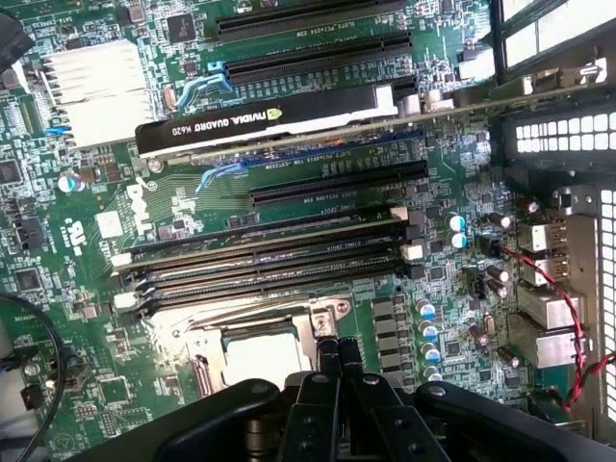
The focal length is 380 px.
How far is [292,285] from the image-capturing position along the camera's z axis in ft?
0.671

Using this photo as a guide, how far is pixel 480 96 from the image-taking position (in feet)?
0.621

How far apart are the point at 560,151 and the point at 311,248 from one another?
0.392 ft

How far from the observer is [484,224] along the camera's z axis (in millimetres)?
202

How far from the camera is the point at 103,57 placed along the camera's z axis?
17.7 cm

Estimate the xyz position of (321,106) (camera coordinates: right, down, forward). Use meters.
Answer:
(0.005, -0.042, 0.123)

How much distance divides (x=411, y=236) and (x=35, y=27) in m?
0.210

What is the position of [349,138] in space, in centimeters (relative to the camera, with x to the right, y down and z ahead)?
(1.6, -3.7, 14.3)

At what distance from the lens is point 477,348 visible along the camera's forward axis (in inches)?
8.49

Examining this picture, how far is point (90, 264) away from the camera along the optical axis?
207 mm

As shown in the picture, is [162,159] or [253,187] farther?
[253,187]

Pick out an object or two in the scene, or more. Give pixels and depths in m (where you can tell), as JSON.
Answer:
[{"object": "red wire", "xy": [564, 298]}, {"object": "finned silver heatsink", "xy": [96, 83], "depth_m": 0.179}, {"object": "black graphics card", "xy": [269, 119], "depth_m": 0.123}]

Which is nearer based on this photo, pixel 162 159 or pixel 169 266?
pixel 162 159

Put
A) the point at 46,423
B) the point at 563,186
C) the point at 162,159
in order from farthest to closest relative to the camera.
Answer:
the point at 46,423, the point at 563,186, the point at 162,159

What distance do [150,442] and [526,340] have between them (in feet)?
0.619

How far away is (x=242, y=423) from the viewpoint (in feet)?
0.302

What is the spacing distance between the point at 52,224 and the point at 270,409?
0.174 m

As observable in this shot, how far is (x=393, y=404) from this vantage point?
9.4 centimetres
